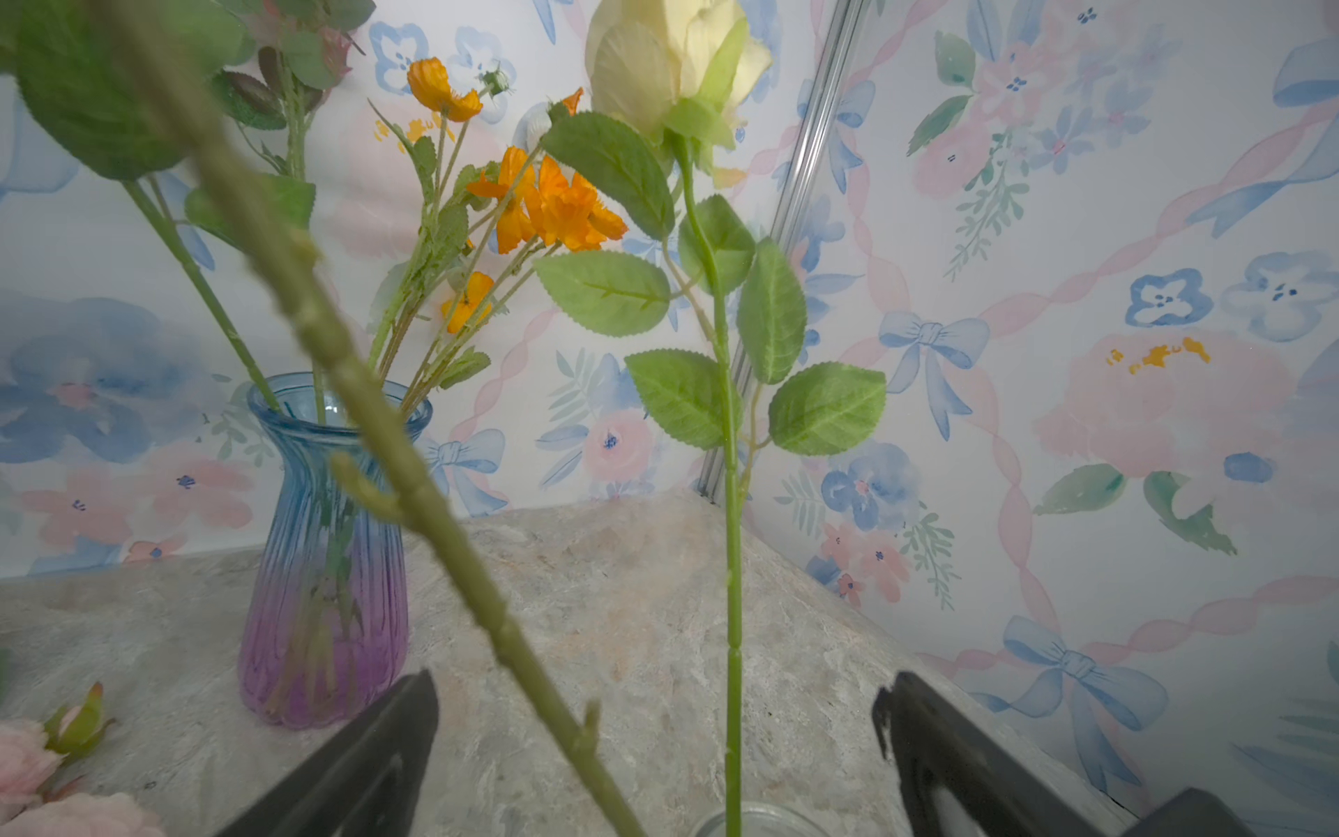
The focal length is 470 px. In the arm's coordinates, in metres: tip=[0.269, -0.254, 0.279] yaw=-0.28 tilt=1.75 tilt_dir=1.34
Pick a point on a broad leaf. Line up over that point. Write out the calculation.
Broad leaf: pixel (825, 411)
Spot straight below the gripper: below the image
Gap right in the image ≈ 0.052 m
Gap up in the image ≈ 0.089 m
Image right, in the arm's axes = (cos(yaw), sin(yaw)) = (cos(-0.28), sin(-0.28)) = (0.961, -0.276)
Image up, in the arm's axes = (-sin(yaw), cos(yaw)) = (0.276, 0.961)
Move = gap right * image right + gap up * image up = 0.052 * (0.961, -0.276) + 0.089 * (0.276, 0.961) = (0.075, 0.071) m
Target = tip + move = (0.269, -0.254) + (0.075, 0.071) = (0.344, -0.183) m
Distance to move = sqrt(0.075^2 + 0.071^2) = 0.103 m
Lined up before moving (within 0.02 m)? 0.103 >= 0.02, so no
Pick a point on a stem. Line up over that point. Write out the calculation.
Stem: pixel (164, 228)
Spot straight below the gripper: below the image
Gap right in the image ≈ -0.219 m
Gap up in the image ≈ 0.134 m
Image right, in the arm's axes = (cos(yaw), sin(yaw)) = (cos(-0.28), sin(-0.28)) = (0.961, -0.276)
Image up, in the arm's axes = (-sin(yaw), cos(yaw)) = (0.276, 0.961)
Move = gap right * image right + gap up * image up = -0.219 * (0.961, -0.276) + 0.134 * (0.276, 0.961) = (-0.173, 0.189) m
Target = tip + move = (0.269, -0.254) + (-0.173, 0.189) = (0.096, -0.065) m
Distance to move = sqrt((-0.173)^2 + 0.189^2) = 0.256 m
Lined up before moving (within 0.02 m)? 0.256 >= 0.02, so no
